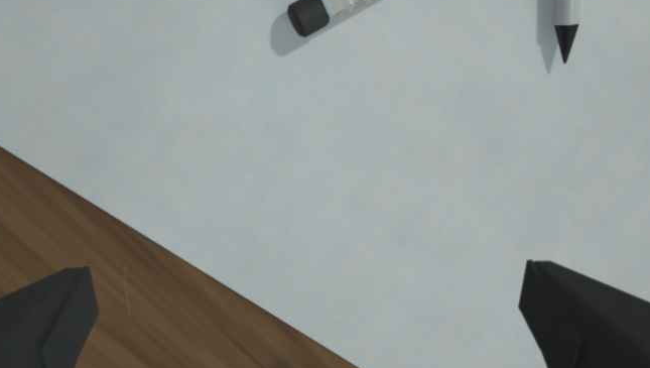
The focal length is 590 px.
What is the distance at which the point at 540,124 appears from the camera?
20.1 cm

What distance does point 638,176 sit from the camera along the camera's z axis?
220 millimetres

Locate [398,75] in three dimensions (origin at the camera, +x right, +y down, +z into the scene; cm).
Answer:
(2.2, -3.3, 18.0)

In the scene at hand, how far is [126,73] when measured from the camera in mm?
157

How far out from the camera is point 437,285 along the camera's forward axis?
210 millimetres

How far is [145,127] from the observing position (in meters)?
0.163

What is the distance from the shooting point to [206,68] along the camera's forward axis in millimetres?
163

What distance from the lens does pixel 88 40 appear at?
0.499 ft

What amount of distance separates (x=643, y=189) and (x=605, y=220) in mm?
18

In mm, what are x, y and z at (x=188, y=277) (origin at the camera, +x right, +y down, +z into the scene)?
(-43, 29, 183)

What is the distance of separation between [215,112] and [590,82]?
126mm

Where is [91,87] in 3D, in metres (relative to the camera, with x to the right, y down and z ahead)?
(-0.063, -0.026, 0.156)

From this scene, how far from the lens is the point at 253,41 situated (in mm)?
165

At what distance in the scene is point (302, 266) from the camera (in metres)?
0.192

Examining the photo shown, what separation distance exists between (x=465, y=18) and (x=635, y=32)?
64mm
